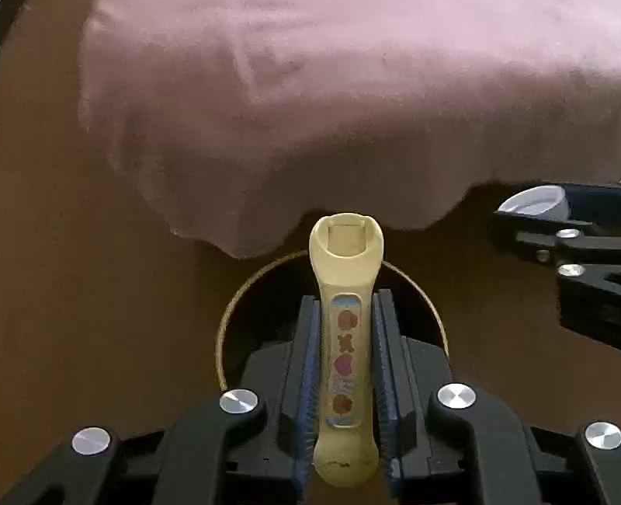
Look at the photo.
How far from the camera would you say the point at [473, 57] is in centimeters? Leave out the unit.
42.3
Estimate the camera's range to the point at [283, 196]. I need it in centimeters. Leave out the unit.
48.5
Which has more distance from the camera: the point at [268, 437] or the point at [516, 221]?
point at [516, 221]
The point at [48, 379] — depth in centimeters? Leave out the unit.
64.9
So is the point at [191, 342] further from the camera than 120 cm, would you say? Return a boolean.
False
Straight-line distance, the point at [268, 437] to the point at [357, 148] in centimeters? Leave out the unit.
37.9
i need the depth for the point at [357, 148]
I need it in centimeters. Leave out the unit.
43.2
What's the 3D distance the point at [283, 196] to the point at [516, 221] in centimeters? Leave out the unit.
33.2
